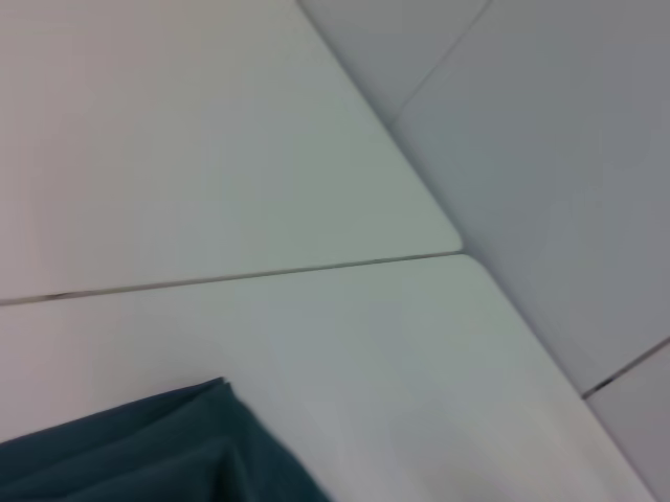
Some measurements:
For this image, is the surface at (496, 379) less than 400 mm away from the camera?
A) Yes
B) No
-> B) No
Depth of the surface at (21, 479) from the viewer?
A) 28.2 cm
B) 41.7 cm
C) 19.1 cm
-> A) 28.2 cm
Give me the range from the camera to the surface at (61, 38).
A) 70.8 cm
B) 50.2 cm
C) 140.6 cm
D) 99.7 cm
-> B) 50.2 cm
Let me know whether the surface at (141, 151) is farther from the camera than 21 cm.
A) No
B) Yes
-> B) Yes
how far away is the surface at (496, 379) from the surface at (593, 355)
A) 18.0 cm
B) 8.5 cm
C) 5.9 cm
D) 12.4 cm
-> D) 12.4 cm
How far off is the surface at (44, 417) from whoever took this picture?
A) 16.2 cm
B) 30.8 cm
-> B) 30.8 cm
